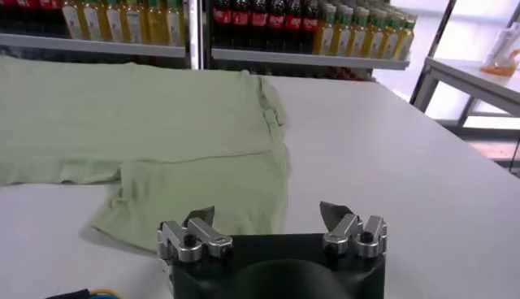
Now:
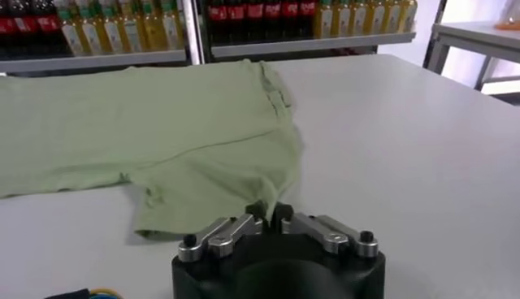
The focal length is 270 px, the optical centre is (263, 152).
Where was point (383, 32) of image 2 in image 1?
[379, 56]
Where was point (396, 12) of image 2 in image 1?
[394, 40]
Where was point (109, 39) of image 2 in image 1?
[109, 26]
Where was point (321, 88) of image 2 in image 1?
[313, 110]
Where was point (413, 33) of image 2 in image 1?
[407, 62]
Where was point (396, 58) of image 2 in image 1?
[387, 88]
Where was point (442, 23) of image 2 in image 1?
[434, 57]
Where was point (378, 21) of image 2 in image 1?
[375, 46]
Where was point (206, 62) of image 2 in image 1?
[205, 63]
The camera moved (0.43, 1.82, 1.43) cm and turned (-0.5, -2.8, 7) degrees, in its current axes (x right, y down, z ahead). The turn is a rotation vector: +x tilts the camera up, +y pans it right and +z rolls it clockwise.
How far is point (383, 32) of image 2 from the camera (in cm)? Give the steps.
Same point in image 1: (379, 56)
Lens distortion: small
With the camera's turn undone = (379, 56) rotated by (0.5, 2.8, -7) degrees = (382, 37)
Disparity in y = 37 - 32 = 5 px, too small to triangulate
Depth by eye: about 115.5 cm
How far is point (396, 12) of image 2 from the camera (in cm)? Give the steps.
Same point in image 1: (394, 40)
Lens distortion: small
With the camera's turn undone = (394, 40) rotated by (0.5, 2.8, -7) degrees = (396, 18)
Disparity in y = 18 - 12 = 6 px, too small to triangulate
Depth by eye: about 111.8 cm
